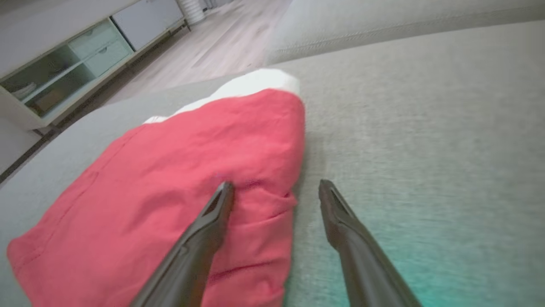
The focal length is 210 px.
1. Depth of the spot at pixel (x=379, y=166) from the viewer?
0.120 metres
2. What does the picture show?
Your two dark gripper fingers are near a red and white piece of fabric lying on a grey upholstered surface, with a low white cabinet and a light wood-look floor in the background.
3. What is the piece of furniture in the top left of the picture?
A low white cabinet
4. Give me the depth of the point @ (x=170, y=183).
0.115 metres
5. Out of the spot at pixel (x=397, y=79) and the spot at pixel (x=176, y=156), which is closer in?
The spot at pixel (x=176, y=156)
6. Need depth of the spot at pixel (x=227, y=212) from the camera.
0.095 metres
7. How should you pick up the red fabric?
Pinch a fold of the soft fabric gently between your fingers and lift it slowly.
